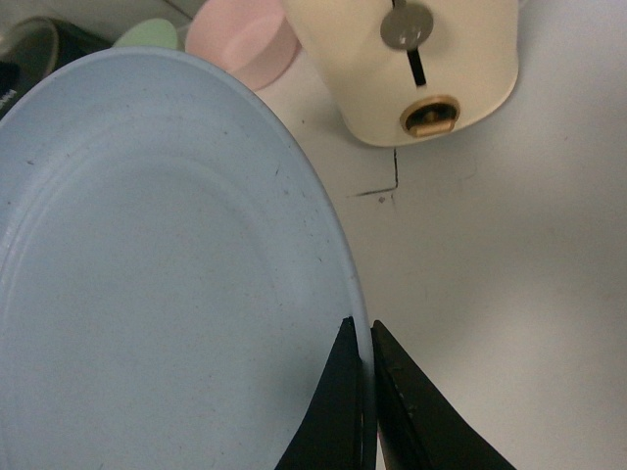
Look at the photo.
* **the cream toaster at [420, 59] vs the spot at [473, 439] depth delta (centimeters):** 15.5
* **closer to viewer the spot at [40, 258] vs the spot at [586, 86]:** spot at [40, 258]
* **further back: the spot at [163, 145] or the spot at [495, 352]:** spot at [495, 352]
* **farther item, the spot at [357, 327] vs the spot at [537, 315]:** spot at [537, 315]
